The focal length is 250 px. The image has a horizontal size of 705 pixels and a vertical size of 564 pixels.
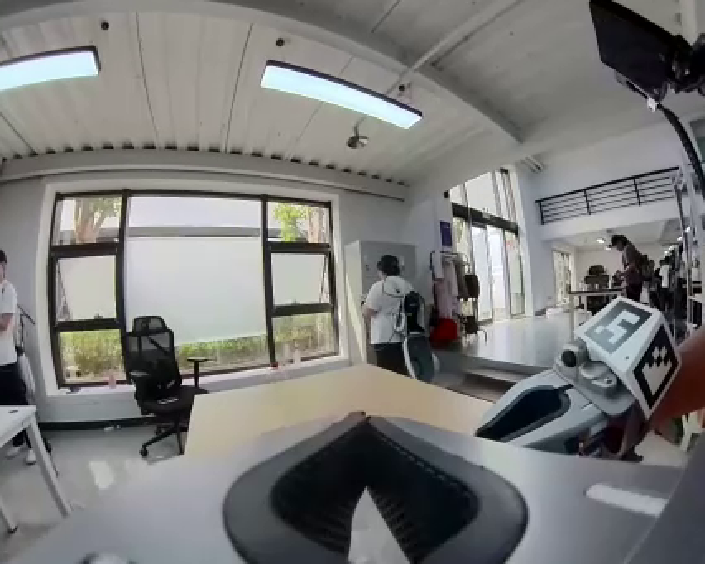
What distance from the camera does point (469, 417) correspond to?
776 millimetres

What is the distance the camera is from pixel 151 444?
1.620 metres

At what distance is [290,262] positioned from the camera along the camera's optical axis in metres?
3.578

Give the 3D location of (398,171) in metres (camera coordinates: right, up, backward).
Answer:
(0.686, 1.702, -3.614)

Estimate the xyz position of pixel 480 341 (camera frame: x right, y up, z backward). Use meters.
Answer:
(2.231, -1.029, -3.965)

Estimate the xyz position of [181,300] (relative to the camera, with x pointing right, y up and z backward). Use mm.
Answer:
(-2214, -219, -2871)

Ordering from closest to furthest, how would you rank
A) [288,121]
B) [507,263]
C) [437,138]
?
[288,121]
[437,138]
[507,263]

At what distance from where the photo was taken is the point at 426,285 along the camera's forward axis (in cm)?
423.8

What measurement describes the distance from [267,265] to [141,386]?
214.3 cm

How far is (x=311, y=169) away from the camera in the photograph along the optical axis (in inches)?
128.66

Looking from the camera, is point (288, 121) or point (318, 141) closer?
point (288, 121)

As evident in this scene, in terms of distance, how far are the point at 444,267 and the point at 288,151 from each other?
2.972 meters

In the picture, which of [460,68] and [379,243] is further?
[379,243]

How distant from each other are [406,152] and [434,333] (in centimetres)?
286.0

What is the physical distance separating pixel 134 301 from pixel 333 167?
321.1cm

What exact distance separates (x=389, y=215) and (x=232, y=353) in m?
3.197

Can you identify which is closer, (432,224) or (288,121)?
(288,121)

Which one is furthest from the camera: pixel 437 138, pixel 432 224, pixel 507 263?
pixel 507 263

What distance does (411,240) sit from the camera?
13.914 ft

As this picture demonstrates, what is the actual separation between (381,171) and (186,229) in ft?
9.418

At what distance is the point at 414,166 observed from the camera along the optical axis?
344.3 centimetres

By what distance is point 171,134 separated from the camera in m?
2.147

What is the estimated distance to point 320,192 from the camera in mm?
3500
